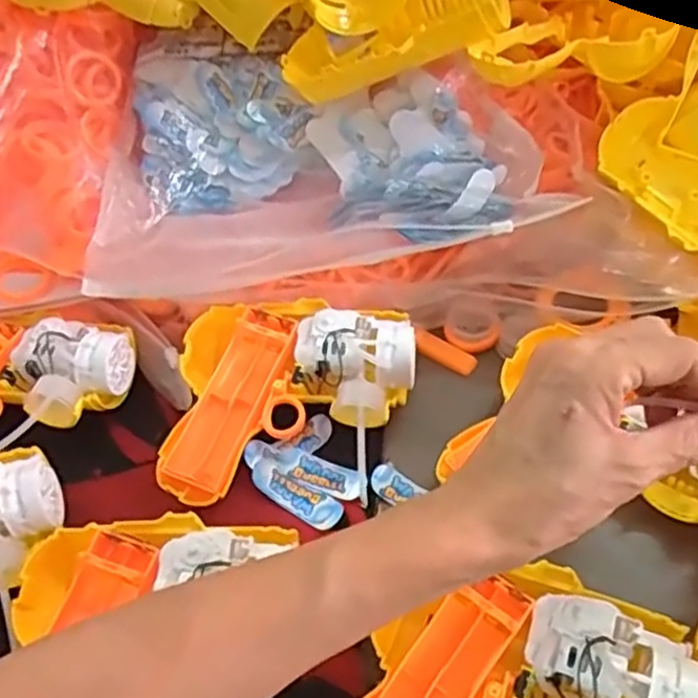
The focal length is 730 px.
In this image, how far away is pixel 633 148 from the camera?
1.444ft

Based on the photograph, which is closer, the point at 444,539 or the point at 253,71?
the point at 444,539

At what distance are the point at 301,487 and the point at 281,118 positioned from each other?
8.80 inches

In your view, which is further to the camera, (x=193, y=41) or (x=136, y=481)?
(x=193, y=41)

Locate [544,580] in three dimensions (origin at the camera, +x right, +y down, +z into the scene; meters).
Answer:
(0.090, 0.106, 0.338)

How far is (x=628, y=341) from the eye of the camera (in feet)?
0.919

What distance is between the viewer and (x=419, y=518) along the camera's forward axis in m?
0.267

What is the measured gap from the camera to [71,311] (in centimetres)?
45.6

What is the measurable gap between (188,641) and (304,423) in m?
0.180

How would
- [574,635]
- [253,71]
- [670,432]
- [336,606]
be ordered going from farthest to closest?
1. [253,71]
2. [574,635]
3. [670,432]
4. [336,606]

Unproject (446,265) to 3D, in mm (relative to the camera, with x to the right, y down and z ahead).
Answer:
(61, -52, 457)

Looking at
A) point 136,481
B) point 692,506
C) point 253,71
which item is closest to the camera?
point 692,506

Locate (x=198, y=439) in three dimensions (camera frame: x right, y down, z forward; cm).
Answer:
(-8.3, 5.0, 40.6)

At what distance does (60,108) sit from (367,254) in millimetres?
213

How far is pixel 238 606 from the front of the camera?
0.817 ft

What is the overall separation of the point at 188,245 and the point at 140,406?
0.103m

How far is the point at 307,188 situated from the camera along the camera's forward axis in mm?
462

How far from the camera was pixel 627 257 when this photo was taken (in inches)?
16.68

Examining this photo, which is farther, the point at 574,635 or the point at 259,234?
the point at 259,234

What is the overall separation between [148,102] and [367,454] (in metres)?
0.263

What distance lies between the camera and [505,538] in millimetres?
267

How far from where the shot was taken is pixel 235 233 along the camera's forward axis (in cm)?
43.0

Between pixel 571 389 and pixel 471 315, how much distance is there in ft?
0.612
